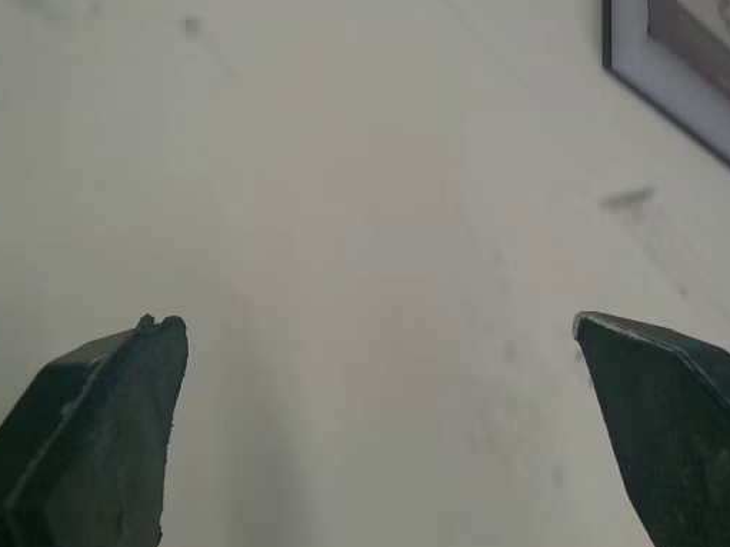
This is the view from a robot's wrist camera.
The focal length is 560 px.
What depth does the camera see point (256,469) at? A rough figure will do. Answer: 5 inches
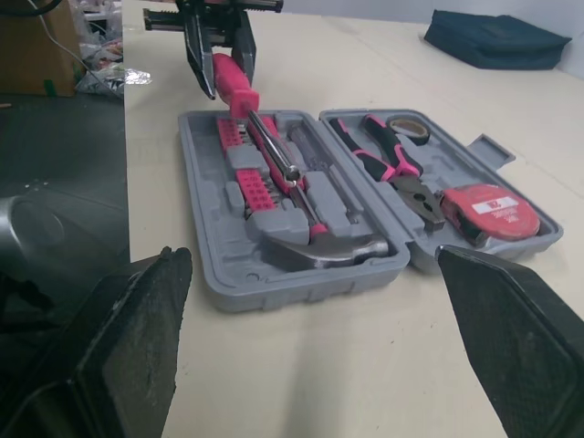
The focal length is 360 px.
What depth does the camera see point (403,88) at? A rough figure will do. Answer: 19 inches
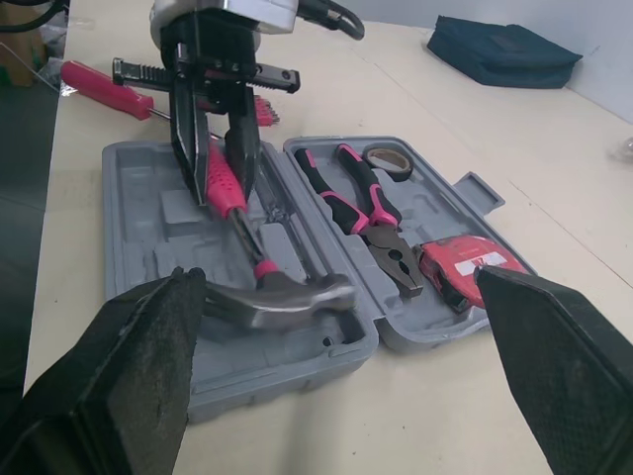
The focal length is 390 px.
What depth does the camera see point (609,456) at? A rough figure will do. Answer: 2 inches
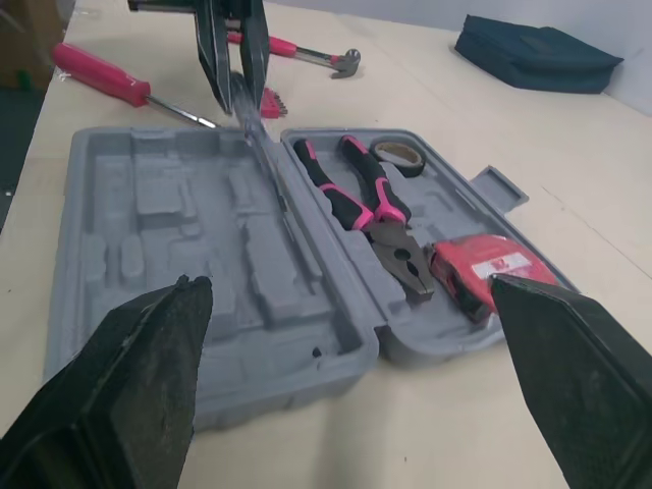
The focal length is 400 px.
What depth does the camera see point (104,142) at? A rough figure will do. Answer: 9 inches
